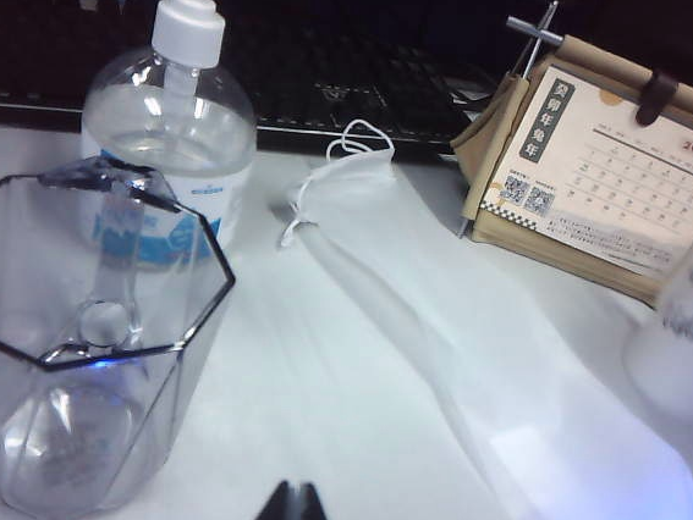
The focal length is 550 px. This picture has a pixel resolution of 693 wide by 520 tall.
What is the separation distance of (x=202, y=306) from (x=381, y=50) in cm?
44.0

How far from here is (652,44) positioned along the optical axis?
25.86 inches

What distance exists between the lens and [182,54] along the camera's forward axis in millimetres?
254

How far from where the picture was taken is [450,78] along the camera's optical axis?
0.699 m

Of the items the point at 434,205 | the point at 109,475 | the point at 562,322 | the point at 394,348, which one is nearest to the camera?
the point at 109,475

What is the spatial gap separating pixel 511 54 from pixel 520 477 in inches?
22.56

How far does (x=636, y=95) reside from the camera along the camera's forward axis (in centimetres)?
40.9

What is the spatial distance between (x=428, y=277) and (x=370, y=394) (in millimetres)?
119

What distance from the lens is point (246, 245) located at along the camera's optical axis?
34.3 cm

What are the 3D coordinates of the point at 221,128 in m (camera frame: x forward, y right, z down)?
(0.274, -0.061, -0.064)

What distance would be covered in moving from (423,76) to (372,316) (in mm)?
303

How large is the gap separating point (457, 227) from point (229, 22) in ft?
0.860

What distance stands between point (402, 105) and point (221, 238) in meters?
0.249

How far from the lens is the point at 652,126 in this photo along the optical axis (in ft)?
1.354

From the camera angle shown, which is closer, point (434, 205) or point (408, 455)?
point (408, 455)

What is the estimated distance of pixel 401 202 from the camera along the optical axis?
0.447m

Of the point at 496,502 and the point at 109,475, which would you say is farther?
the point at 496,502

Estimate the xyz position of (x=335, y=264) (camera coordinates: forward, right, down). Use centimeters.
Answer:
(35.9, -0.7, 0.3)

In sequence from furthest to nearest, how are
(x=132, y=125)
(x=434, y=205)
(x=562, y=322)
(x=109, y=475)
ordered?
(x=434, y=205)
(x=562, y=322)
(x=132, y=125)
(x=109, y=475)

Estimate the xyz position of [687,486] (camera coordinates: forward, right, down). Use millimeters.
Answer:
(288, 179, 119)

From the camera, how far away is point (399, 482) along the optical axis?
0.830 feet

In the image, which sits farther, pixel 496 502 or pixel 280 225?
pixel 280 225

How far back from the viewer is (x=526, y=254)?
44.8 centimetres
